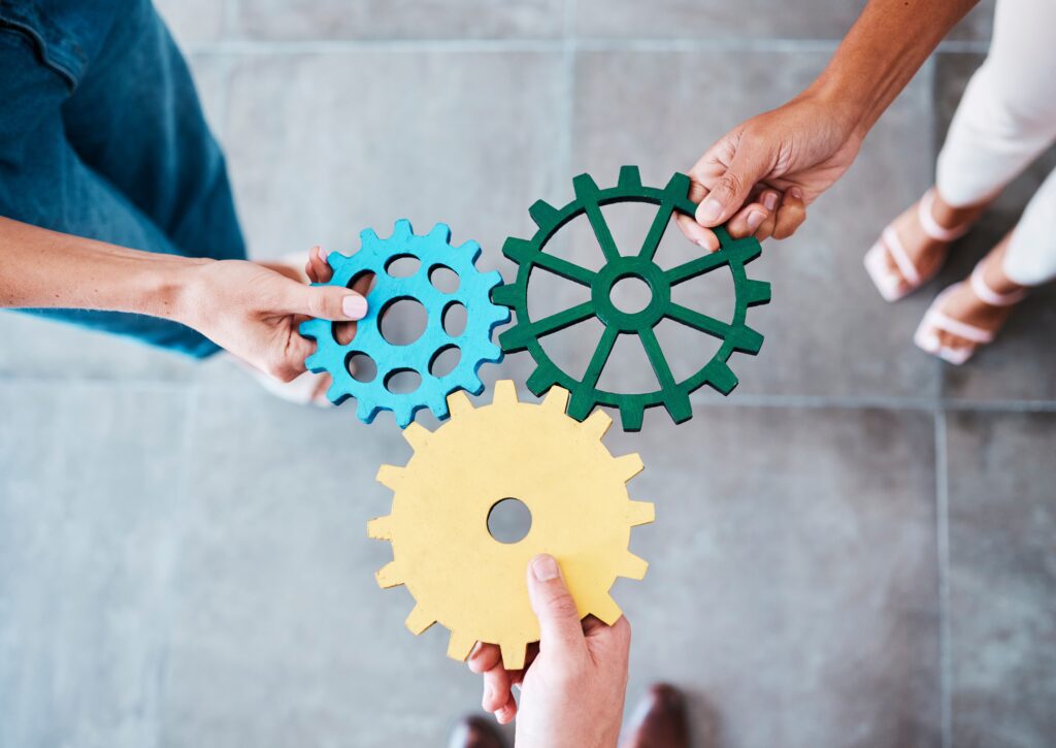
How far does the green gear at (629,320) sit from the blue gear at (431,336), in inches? 4.5
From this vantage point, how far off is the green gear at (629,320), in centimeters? 60.5
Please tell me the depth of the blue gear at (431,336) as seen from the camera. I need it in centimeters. 62.6
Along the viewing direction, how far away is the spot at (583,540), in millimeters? 604
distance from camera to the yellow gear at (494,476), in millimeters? 612
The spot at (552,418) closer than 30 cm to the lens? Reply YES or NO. NO
